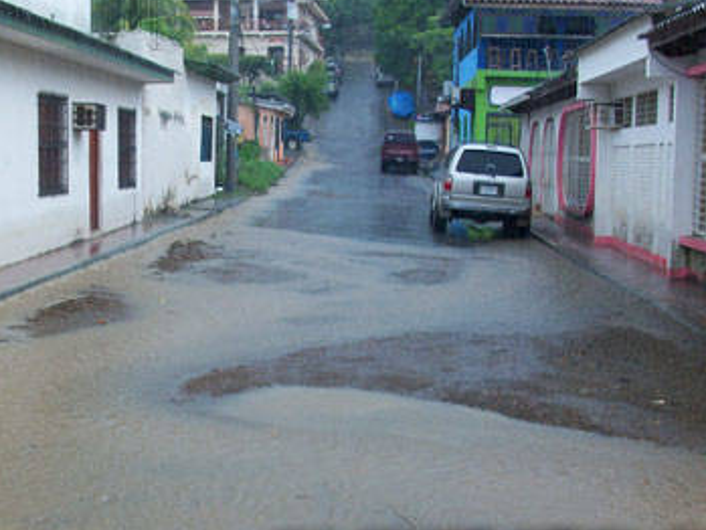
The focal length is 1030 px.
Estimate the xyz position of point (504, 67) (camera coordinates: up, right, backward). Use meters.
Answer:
(8.07, 6.17, -42.52)

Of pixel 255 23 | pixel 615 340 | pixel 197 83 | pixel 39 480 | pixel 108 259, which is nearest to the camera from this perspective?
pixel 39 480

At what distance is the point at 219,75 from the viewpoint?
3021 centimetres

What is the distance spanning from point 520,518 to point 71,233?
14004 mm

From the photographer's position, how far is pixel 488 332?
10296mm

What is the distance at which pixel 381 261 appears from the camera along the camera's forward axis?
1616cm

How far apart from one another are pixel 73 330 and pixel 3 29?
198 inches

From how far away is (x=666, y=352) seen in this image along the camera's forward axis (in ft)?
31.8

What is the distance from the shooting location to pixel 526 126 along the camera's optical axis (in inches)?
1280

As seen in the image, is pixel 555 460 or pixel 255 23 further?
pixel 255 23

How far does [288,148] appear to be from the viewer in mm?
63729

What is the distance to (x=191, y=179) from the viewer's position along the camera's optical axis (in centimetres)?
2872

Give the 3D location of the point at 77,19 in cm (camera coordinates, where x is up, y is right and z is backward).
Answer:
(484, -540, -1973)

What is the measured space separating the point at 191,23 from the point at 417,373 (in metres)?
46.1

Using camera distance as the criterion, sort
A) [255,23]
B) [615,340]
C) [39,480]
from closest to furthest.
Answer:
[39,480]
[615,340]
[255,23]

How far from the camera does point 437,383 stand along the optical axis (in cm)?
807

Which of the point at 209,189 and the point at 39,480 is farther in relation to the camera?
the point at 209,189

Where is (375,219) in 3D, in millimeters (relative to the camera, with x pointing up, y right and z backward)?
(1082, 515, -24491)

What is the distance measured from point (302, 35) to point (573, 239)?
59.5m

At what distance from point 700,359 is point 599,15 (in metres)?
35.0

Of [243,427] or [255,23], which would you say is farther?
[255,23]

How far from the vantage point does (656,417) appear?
7307mm

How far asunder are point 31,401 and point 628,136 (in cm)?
1365
